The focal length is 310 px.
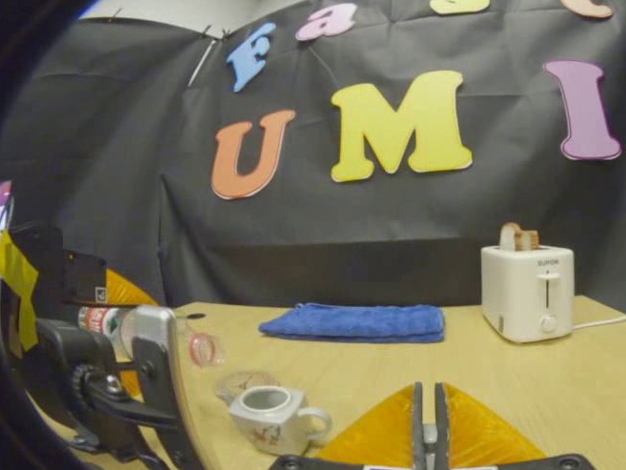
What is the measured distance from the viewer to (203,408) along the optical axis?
309 mm

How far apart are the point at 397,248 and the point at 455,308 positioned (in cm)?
21.1

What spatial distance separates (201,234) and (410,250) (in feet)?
2.340

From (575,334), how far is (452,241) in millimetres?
355

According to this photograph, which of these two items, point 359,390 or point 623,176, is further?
point 623,176

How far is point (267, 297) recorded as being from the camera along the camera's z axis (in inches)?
34.81

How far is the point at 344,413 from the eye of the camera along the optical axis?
282 millimetres

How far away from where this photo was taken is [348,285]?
75.8 cm

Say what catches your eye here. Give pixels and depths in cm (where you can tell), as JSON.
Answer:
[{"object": "bottle", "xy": [200, 346]}, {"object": "coaster", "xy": [243, 381], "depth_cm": 37.8}, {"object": "teapot", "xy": [276, 417], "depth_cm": 19.9}, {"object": "blue cloth", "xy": [354, 321], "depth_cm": 55.9}]

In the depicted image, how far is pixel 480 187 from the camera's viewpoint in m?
0.588

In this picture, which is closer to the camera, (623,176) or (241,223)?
(623,176)

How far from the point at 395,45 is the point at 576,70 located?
1.711ft

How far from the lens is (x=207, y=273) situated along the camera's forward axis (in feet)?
3.394

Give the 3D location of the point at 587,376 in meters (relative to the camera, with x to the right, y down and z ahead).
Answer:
(0.302, 0.196, 0.211)

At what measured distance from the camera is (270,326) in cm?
59.4

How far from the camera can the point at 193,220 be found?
3.429ft

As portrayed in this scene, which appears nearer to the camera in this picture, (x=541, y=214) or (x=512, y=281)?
(x=512, y=281)

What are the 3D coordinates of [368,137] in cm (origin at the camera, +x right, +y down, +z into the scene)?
(12.8, -28.7, 75.3)
